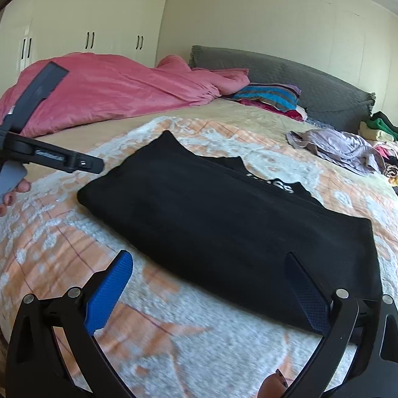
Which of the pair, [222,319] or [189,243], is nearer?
[222,319]

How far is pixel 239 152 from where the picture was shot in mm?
439

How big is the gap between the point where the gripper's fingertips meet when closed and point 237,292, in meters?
0.053

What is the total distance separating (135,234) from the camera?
0.183 metres

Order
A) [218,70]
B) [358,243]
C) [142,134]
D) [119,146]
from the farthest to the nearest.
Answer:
1. [218,70]
2. [142,134]
3. [119,146]
4. [358,243]

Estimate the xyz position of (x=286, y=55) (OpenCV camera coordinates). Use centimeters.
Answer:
(94.7, -160.8, 147.0)

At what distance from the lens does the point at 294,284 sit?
0.087 meters

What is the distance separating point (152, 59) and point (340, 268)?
120.25 inches

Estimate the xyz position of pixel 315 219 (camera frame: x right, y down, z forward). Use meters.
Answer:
(0.170, 0.030, 0.236)

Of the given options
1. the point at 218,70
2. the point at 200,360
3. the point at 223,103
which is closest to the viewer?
the point at 200,360

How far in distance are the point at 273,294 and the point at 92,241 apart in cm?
19.1

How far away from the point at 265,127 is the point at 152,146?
2.131 feet

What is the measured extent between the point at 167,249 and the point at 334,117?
201.7cm

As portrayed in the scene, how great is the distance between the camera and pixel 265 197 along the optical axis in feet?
0.870

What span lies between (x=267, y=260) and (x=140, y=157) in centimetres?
24.0

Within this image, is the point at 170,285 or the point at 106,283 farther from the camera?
the point at 170,285

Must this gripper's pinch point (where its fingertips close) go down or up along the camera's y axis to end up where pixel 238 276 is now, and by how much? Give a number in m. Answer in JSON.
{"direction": "down", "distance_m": 0.030}

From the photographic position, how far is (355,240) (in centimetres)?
20.1

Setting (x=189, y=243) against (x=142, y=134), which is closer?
(x=189, y=243)

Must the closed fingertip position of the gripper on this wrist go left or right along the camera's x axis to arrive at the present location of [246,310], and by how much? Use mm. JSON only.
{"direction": "right", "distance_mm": 33}

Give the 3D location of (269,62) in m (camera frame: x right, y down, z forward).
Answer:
(0.726, -1.455, 1.502)

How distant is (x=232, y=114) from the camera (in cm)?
92.0

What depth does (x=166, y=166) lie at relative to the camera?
0.282 m

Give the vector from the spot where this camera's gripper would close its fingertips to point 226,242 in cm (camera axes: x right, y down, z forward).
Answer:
(1.9, 0.4, 5.1)

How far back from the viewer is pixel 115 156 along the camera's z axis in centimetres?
34.6

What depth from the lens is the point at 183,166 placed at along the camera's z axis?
297mm

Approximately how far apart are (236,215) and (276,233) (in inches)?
2.01
